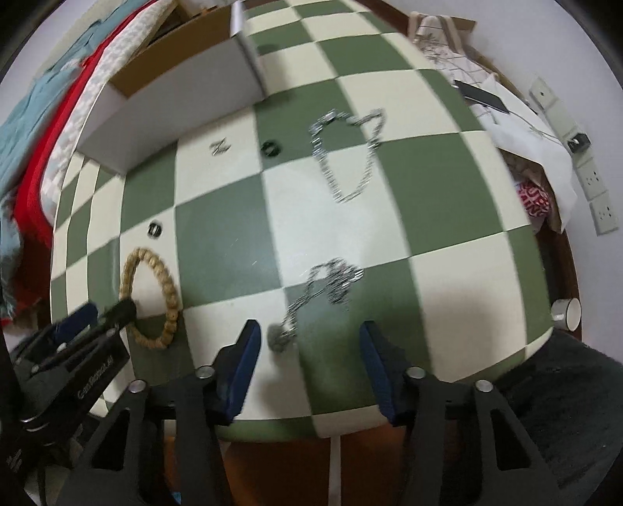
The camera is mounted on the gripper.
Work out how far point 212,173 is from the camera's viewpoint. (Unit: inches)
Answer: 6.3in
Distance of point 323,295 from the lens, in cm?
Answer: 13.4cm
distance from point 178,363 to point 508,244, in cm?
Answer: 24.3cm
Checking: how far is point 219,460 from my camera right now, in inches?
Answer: 1.7in
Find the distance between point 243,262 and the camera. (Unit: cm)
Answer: 14.5cm
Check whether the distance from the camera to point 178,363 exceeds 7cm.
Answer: Yes
